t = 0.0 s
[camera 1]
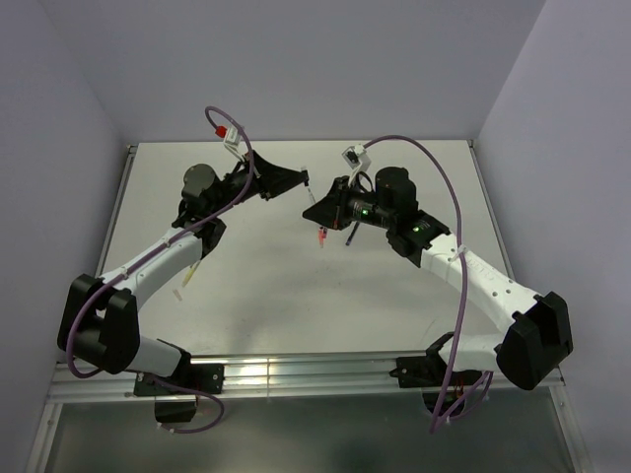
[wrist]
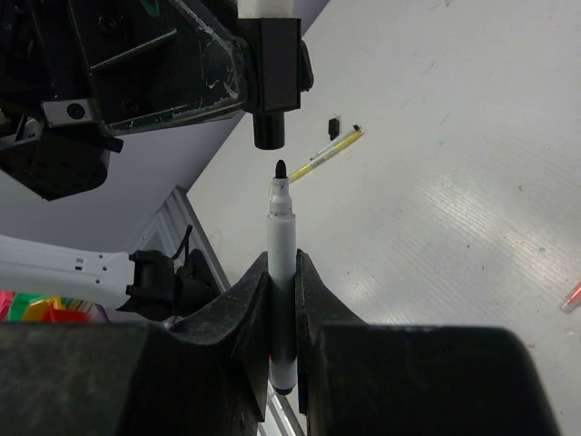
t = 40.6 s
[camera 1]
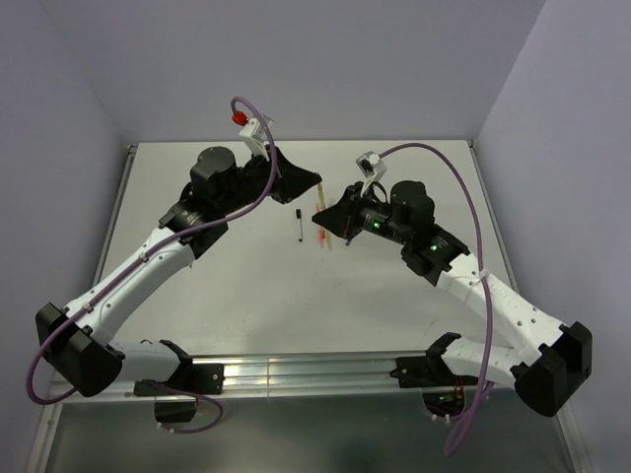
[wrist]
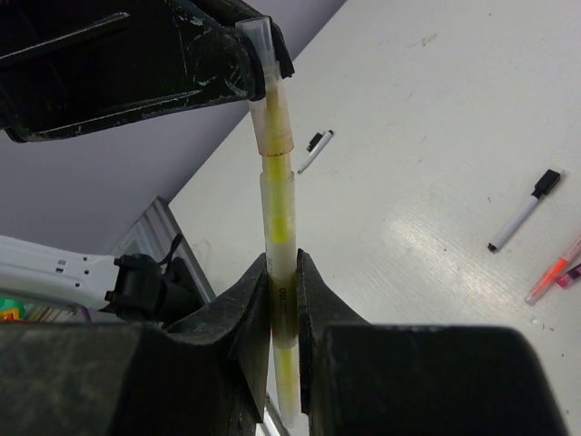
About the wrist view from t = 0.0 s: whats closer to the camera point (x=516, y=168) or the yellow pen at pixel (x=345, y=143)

point (x=516, y=168)

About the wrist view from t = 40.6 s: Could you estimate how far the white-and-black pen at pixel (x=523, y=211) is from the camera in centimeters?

about 37.6 cm

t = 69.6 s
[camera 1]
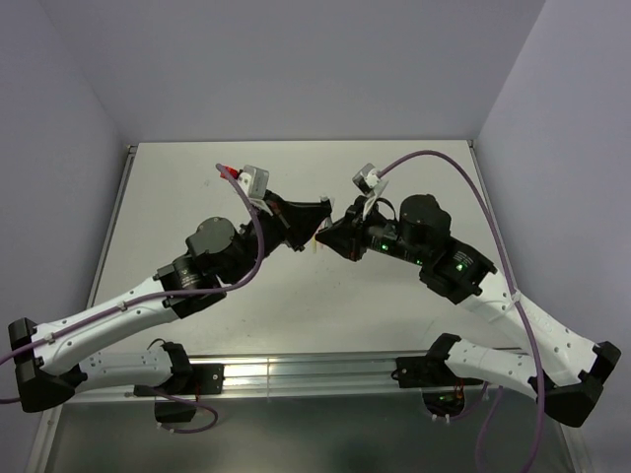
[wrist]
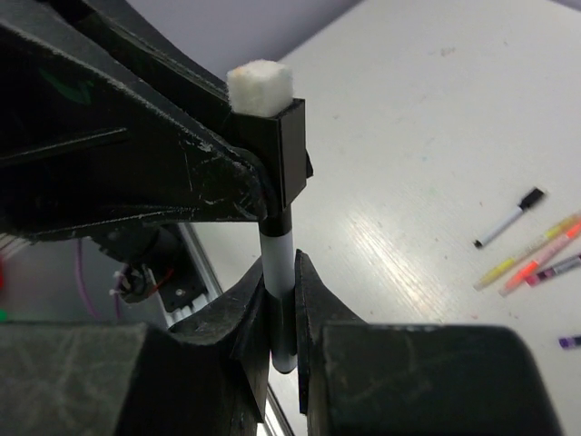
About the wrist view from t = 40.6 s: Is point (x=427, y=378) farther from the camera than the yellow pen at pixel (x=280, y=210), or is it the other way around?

the yellow pen at pixel (x=280, y=210)

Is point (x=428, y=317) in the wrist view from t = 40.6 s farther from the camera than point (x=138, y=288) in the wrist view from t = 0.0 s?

no

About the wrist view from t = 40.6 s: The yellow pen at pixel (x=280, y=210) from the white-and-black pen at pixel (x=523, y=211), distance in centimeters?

about 36.4 cm

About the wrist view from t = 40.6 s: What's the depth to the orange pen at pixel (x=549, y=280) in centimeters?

about 33.7 cm

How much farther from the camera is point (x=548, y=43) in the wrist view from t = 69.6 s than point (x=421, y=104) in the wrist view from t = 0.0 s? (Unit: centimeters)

8.4 cm

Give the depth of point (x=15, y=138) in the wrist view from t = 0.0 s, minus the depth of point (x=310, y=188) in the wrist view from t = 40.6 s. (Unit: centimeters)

-33.1 cm

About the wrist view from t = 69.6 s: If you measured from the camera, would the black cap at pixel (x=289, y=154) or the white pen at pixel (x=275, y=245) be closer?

the black cap

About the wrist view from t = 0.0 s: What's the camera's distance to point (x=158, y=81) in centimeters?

about 12.6 cm

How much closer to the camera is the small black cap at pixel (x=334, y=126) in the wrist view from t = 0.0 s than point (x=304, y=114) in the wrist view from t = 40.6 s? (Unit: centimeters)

10.9 cm

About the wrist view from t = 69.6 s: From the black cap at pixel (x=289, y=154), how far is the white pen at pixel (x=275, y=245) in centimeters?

about 3.1 cm

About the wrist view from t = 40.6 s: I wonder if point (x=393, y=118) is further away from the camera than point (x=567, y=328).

yes

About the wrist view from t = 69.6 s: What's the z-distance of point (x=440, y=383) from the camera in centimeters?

about 3.1 cm

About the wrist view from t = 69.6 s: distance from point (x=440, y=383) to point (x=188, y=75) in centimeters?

about 8.3 cm

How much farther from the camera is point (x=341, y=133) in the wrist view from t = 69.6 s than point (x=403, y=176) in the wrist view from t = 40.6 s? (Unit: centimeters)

11.8 cm

